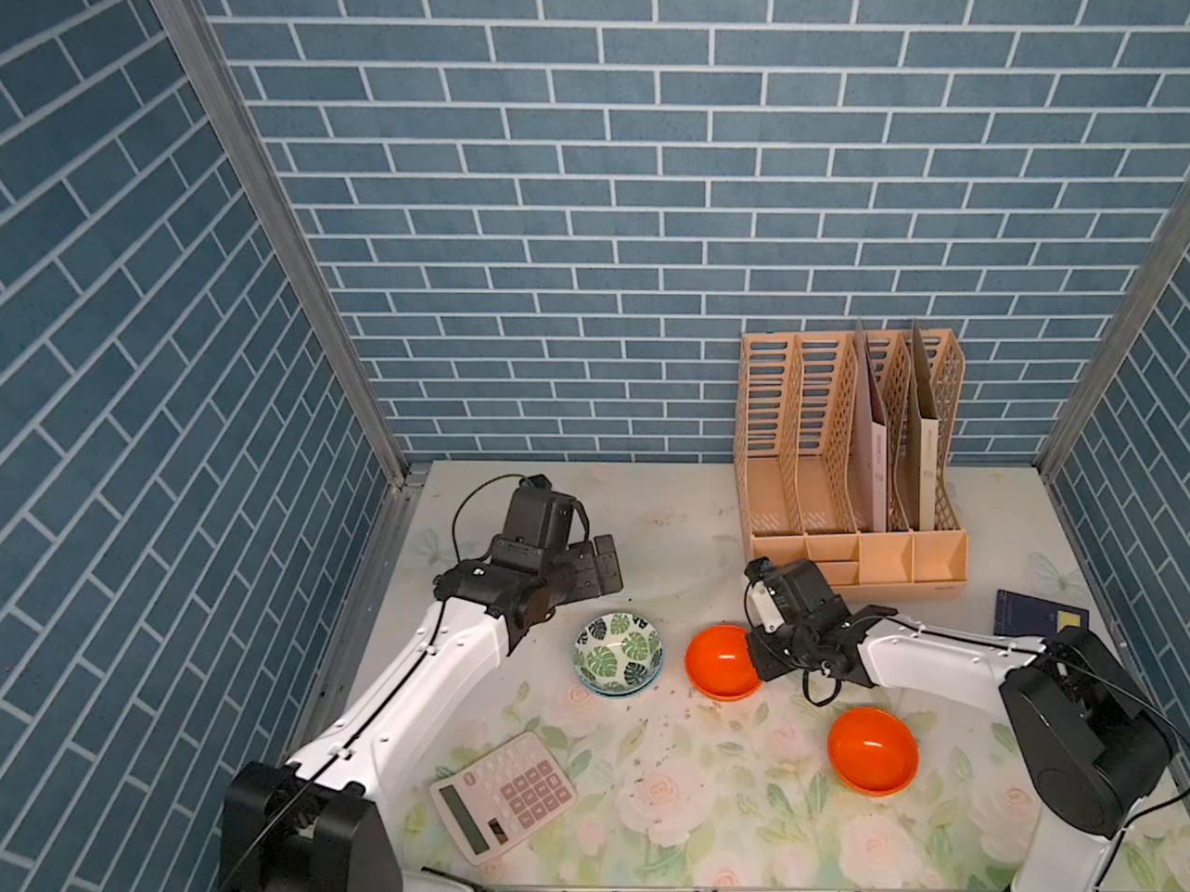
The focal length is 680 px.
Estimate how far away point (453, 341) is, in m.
1.073
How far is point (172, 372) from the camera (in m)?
0.740
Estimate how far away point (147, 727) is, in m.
0.699
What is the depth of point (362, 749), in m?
0.449
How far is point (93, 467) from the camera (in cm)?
64.1
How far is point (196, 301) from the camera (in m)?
0.772
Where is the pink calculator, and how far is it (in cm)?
(489, 802), 83.9 cm
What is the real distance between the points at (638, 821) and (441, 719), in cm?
42.4
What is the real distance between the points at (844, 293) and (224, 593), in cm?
90.7
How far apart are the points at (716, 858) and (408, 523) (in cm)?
73.6
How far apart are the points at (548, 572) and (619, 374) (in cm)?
52.6
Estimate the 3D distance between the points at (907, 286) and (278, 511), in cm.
93.7
